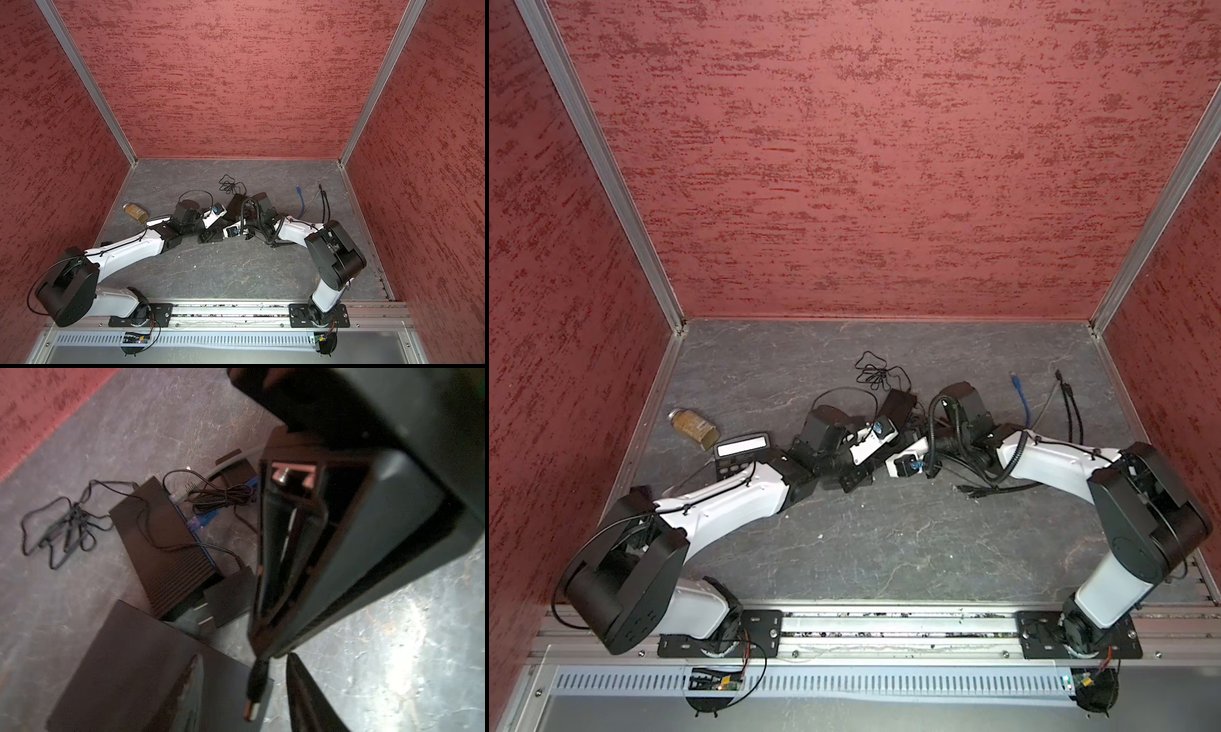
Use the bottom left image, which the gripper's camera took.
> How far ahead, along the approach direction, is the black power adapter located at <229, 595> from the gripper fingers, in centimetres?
8.6 centimetres
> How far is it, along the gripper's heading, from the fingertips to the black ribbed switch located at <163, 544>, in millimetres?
129 millimetres
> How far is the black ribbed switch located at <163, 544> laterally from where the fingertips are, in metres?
left: 0.080 metres
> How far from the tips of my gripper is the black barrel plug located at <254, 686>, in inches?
0.4 inches
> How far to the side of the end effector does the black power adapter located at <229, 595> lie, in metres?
left: 0.012 metres
